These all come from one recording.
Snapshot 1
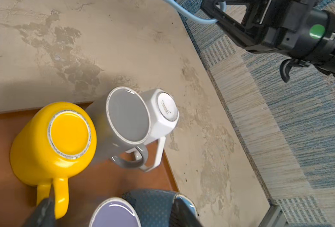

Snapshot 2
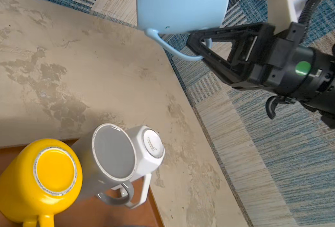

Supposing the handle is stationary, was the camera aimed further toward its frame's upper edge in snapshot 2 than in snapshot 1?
Yes

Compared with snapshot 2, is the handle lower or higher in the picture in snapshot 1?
Higher

